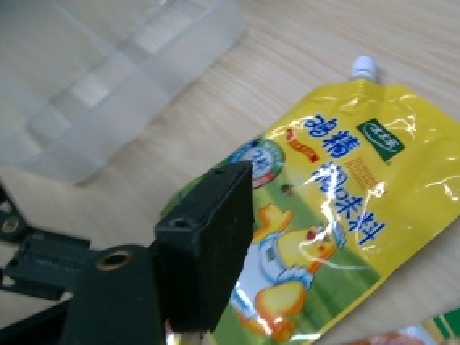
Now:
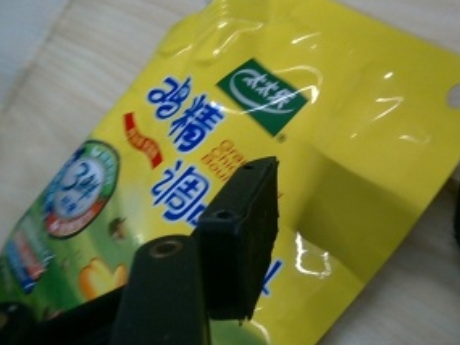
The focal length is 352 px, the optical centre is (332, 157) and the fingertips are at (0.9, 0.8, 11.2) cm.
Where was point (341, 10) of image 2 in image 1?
[427, 105]
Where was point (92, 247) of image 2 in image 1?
[269, 197]
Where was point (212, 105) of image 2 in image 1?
[353, 137]
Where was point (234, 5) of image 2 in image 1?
[367, 87]
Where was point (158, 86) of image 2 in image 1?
[311, 118]
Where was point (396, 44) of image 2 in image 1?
[456, 129]
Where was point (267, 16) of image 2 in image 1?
[383, 97]
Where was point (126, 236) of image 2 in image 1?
[294, 195]
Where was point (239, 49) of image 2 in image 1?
[367, 111]
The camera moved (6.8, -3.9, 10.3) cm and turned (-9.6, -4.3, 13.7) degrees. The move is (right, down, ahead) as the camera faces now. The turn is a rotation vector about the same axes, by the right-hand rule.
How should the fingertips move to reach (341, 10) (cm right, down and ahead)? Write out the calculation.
In image 1: (427, 105)
Lens distortion: small
Corrected for the turn = (427, 105) rotated by (9.6, 4.3, -13.7) degrees = (437, 15)
Shift in x = 437 - 341 = 96 px
Pixels from centre = 437 - 332 = 105 px
Depth = (focal length * move right - pixels from centre * move ahead) / shift = (352 * 6.8 - 105 * 10.3) / 96 = (2393.6 - 1081.5) / 96 = 1312.1 / 96 = 13.7 cm
Right of the camera = (x - centre x) * depth / focal length = (341 - 332) * 13.7 / 352 = 0.4 cm
Down from the camera = (y - centre y) * depth / focal length = (10 - 157) * 13.7 / 352 = -5.7 cm
Offset = (right, down, depth) - fingertips = (0.4, -5.7, 13.7) - (0.9, 0.8, 11.2) = (-0.5, -6.5, 2.5) cm
Would the fingertips close on that exact spot? no
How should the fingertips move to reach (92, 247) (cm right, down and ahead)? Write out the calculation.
In image 1: (269, 197)
Lens distortion: small
Corrected for the turn = (269, 197) rotated by (9.6, 4.3, -13.7) degrees = (300, 149)
Shift in x = 300 - 92 = 208 px
Pixels from centre = 300 - 332 = -32 px
Depth = (focal length * move right - pixels from centre * move ahead) / shift = (352 * 6.8 - (-32) * 10.3) / 208 = (2393.6 - (-329.6)) / 208 = 2723.2 / 208 = 13.1 cm
Right of the camera: about -9.1 cm
Down from the camera: about 3.4 cm
Offset = (right, down, depth) - fingertips = (-9.1, 3.4, 13.1) - (0.9, 0.8, 11.2) = (-10.0, 2.6, 1.9) cm
Would the fingertips close on that exact spot? no
